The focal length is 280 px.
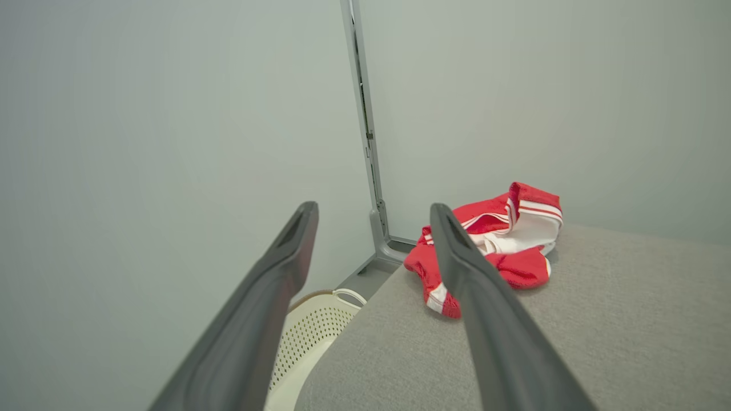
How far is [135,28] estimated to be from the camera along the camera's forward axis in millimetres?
406

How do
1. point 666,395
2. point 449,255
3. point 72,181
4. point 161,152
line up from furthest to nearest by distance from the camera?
point 161,152 > point 72,181 > point 666,395 > point 449,255

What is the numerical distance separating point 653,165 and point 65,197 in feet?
3.37

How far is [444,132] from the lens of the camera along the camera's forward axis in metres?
0.77

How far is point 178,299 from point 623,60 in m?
0.96

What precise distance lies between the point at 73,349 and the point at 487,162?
89.9cm

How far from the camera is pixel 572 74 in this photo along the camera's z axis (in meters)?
0.57

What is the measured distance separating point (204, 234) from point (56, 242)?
20.6cm

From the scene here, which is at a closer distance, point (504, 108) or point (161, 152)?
point (161, 152)

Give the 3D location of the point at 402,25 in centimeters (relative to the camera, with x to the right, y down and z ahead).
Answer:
(9.4, -43.8, 71.7)

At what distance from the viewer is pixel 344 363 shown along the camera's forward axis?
0.30m

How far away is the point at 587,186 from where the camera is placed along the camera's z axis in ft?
2.08

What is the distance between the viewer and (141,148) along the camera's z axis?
0.44 m

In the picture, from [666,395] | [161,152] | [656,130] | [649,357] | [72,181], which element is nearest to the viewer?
[666,395]

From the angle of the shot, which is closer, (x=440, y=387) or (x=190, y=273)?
(x=440, y=387)

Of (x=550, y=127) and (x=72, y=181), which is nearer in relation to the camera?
(x=72, y=181)

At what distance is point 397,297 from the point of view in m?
0.37

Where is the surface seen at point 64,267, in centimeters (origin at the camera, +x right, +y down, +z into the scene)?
(-43.5, 10.6, 37.7)

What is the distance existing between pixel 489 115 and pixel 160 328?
2.735ft

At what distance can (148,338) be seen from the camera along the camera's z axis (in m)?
0.48

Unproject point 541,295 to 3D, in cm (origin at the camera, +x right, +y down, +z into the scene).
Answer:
(20.5, 11.9, 32.2)

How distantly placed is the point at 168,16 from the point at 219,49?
9.0cm

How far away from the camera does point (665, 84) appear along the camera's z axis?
0.49 metres
